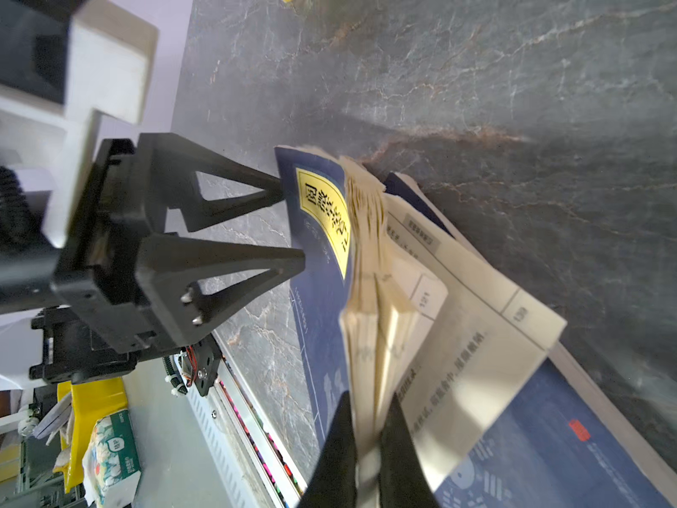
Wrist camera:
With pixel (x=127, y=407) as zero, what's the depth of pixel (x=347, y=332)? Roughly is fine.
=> approximately -61 cm
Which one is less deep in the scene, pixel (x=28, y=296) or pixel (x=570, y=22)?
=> pixel (x=570, y=22)
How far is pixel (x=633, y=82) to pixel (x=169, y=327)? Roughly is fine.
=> approximately 24 cm
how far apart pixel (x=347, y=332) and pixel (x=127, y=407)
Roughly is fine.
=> approximately 82 cm
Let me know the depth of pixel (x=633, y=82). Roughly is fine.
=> approximately 11 cm
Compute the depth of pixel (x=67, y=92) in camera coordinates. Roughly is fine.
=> approximately 10 cm
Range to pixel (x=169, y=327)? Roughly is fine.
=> approximately 15 cm
